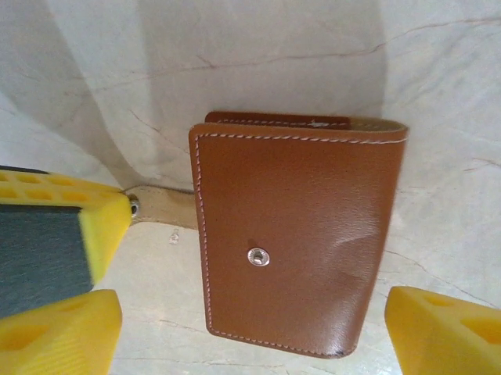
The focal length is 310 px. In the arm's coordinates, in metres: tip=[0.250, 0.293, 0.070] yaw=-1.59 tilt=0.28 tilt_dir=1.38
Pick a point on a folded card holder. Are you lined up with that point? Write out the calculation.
Folded card holder: at (298, 234)
Going straight down, the gripper lands at: (273, 247)
Error right in the picture ≈ 0.010 m
Error up in the picture ≈ 0.007 m
Picture right, in the arm's axes = (cos(yaw), sin(yaw)) = (cos(-1.59), sin(-1.59)) = (-0.019, -1.000)
Picture up, in the arm's axes = (-sin(yaw), cos(yaw)) = (1.000, -0.019)
Move = error right × picture right + error up × picture up = 0.010 × (-0.019, -1.000) + 0.007 × (1.000, -0.019) = (0.007, -0.010) m
Goal = tip + move = (0.250, 0.293) + (0.007, -0.010) = (0.257, 0.283) m
Distance to move = √(0.007² + (-0.010)²) = 0.012 m
Lined up (within 0.02 m)? 0.012 < 0.02, so yes
